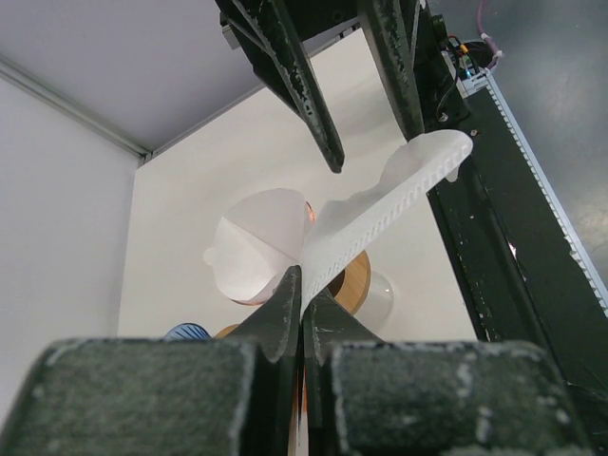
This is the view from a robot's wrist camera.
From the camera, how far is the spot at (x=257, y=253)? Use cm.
37.5 centimetres
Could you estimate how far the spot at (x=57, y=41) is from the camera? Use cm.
78.7 centimetres
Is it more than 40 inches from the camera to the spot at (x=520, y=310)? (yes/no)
no
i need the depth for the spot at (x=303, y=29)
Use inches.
6.5 inches
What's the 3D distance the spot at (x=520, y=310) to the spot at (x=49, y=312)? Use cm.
81.1 centimetres
